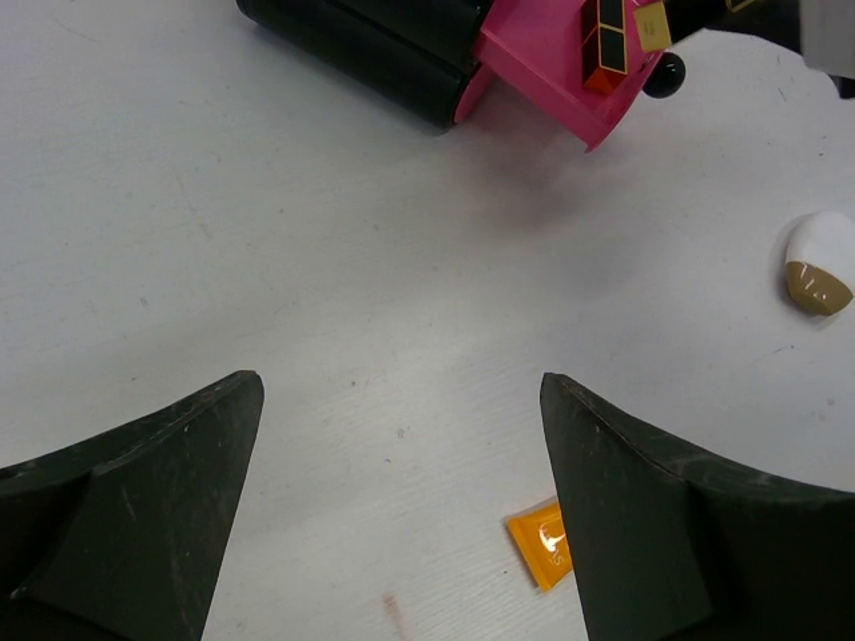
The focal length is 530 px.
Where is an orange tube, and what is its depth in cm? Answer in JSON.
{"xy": [537, 545], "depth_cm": 32.1}
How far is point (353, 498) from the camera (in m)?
0.328
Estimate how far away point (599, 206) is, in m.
0.423
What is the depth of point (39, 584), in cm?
6.5
